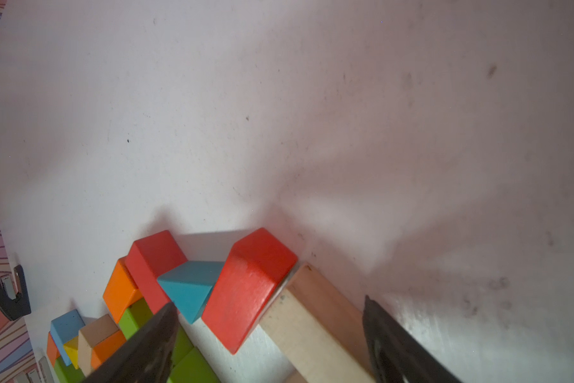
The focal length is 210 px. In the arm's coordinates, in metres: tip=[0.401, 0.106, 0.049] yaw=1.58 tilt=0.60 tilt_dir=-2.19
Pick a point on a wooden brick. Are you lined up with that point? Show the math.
Wooden brick: at (311, 319)
Spot straight below the gripper: (286, 298)
Offset right in the picture ≈ 0.013 m
Offset up in the picture ≈ -0.005 m
Picture right, in the arm's axes = (cos(yaw), sin(yaw)) = (cos(1.58), sin(1.58)) = (-0.009, 1.000)
Picture up, in the arm's axes = (-sin(yaw), cos(yaw)) = (-1.000, -0.009)
Move = offset right × picture right + offset up × picture up = 0.013 × (-0.009, 1.000) + (-0.005) × (-1.000, -0.009) = (0.005, 0.013) m
Goal = tip + move = (0.401, 0.106) + (0.005, 0.013) = (0.406, 0.119) m
Distance to move = √(0.005² + 0.013²) = 0.014 m
Lined up (within 0.02 m)? 0.014 < 0.02, so yes
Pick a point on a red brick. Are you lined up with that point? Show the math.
Red brick: at (251, 291)
Spot straight below the gripper: (286, 298)
Offset right in the picture ≈ -0.020 m
Offset up in the picture ≈ -0.003 m
Picture right, in the arm's axes = (cos(yaw), sin(yaw)) = (cos(1.58), sin(1.58)) = (-0.009, 1.000)
Picture up, in the arm's axes = (-sin(yaw), cos(yaw)) = (-1.000, -0.009)
Move = offset right × picture right + offset up × picture up = -0.020 × (-0.009, 1.000) + (-0.003) × (-1.000, -0.009) = (0.003, -0.020) m
Goal = tip + move = (0.401, 0.106) + (0.003, -0.020) = (0.404, 0.086) m
Distance to move = √(0.003² + (-0.020)²) = 0.02022 m
Lined up (within 0.02 m)? 0.02022 ≥ 0.02, so no
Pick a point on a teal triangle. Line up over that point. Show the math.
Teal triangle: at (188, 285)
Spot straight below the gripper: (286, 298)
Offset right in the picture ≈ -0.070 m
Offset up in the picture ≈ -0.012 m (measured parallel to the ground, though from here the point appears above the landing spot)
Picture right, in the arm's axes = (cos(yaw), sin(yaw)) = (cos(1.58), sin(1.58)) = (-0.009, 1.000)
Picture up, in the arm's axes = (-sin(yaw), cos(yaw)) = (-1.000, -0.009)
Move = offset right × picture right + offset up × picture up = -0.070 × (-0.009, 1.000) + (-0.012) × (-1.000, -0.009) = (0.013, -0.070) m
Goal = tip + move = (0.401, 0.106) + (0.013, -0.070) = (0.414, 0.036) m
Distance to move = √(0.013² + (-0.070)²) = 0.071 m
Already lined up (within 0.02 m)? 0.071 ≥ 0.02, so no
